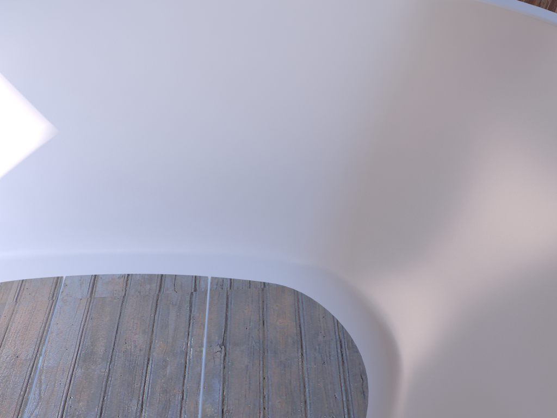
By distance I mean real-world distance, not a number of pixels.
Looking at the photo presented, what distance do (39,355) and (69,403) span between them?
16 centimetres

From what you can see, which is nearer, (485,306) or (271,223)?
(485,306)

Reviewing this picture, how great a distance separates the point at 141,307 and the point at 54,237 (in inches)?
12.2

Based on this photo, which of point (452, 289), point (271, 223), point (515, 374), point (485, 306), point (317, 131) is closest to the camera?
point (515, 374)

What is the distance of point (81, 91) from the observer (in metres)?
1.04

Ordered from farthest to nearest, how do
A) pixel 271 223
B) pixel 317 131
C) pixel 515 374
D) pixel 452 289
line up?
pixel 271 223 → pixel 317 131 → pixel 452 289 → pixel 515 374

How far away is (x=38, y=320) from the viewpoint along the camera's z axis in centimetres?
121

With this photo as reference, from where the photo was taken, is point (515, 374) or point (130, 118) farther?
point (130, 118)

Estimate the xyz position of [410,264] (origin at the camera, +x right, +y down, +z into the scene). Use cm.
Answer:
(29, 12, 105)

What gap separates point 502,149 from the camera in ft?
2.77

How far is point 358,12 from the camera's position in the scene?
0.87 metres

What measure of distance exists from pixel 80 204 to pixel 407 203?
0.80m

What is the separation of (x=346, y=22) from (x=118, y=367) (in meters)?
0.90

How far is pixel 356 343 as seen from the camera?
112 cm

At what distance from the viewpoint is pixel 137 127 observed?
3.57ft

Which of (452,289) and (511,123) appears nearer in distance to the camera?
(511,123)

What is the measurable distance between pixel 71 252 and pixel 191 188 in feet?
1.29

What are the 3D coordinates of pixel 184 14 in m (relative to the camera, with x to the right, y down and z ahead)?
(-0.18, -0.37, 0.92)

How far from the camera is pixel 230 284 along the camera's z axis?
123 centimetres

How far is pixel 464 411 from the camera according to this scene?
0.86 meters

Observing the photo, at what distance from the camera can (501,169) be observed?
0.85 metres

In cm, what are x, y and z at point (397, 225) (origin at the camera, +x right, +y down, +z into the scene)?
(26, 4, 106)

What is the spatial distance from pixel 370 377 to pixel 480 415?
0.92 feet
